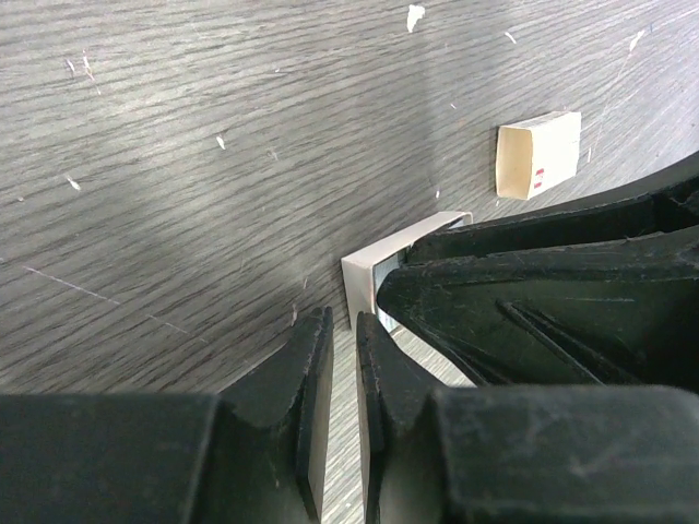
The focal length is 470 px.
i need the depth for the spot at <192, 241>
Use cm. Roughly is fine. Number only.
Answer: 12
How far is the spot at <225, 336> from where the picture was taken (cm)? Roughly is fine. Number only.
Answer: 13
I'm trying to tell which is farther from the camera, the spot at <319, 46> or the spot at <172, 149>.
Answer: spot at <319, 46>
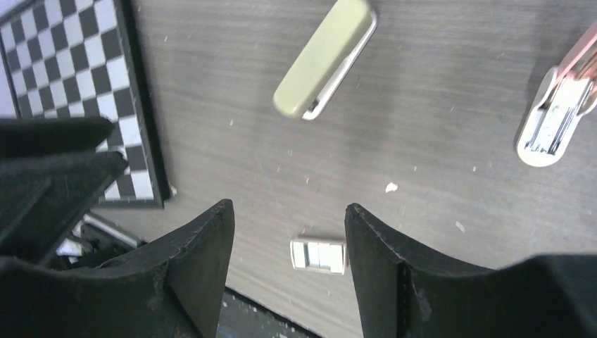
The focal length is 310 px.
i need the depth for the spot at <588, 103>
Use cm. Roughly is fine. Number only.
Answer: 19
How far is the spot at <34, 191> from where the picture was taken (cm)? Roughly is fine. Number only.
Answer: 15
I'm trying to tell which is farther from the camera, the spot at <114, 160> or the spot at <231, 97>.
Answer: spot at <231, 97>
